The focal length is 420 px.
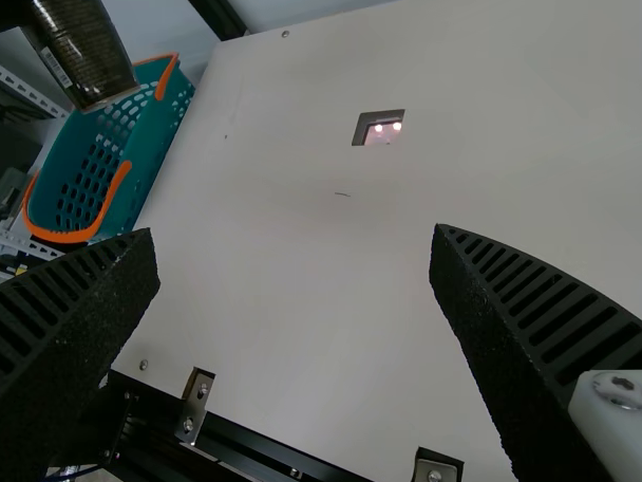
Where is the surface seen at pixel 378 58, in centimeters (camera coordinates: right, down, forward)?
(8.0, -25.2, 57.4)

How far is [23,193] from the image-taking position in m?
1.14

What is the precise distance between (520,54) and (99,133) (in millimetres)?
806

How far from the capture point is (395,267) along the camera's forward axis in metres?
0.44

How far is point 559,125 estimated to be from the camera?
41.7 centimetres

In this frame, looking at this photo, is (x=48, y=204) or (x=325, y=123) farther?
(x=48, y=204)

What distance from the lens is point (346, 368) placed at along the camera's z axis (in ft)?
1.37

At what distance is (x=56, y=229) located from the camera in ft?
2.53

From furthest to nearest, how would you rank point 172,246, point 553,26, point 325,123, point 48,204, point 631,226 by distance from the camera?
point 48,204 → point 172,246 → point 325,123 → point 553,26 → point 631,226

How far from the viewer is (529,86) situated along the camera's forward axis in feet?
1.47

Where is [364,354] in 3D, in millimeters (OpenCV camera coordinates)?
(44, 114, 416)

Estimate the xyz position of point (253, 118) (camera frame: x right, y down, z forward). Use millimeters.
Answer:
(-105, -190, 648)

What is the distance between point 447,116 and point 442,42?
0.392 ft

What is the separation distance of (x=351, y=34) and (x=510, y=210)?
38.1 cm

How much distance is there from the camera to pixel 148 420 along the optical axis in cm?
51.8

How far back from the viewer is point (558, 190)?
1.288 feet

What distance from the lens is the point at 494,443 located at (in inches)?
13.30

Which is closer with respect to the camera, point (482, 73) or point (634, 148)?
point (634, 148)

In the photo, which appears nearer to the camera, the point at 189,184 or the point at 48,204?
the point at 189,184

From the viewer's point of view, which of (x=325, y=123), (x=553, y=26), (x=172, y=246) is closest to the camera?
(x=553, y=26)

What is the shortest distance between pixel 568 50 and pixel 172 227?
0.56m

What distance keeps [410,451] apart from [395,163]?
306 mm

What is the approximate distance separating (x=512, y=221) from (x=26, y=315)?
1.329 feet
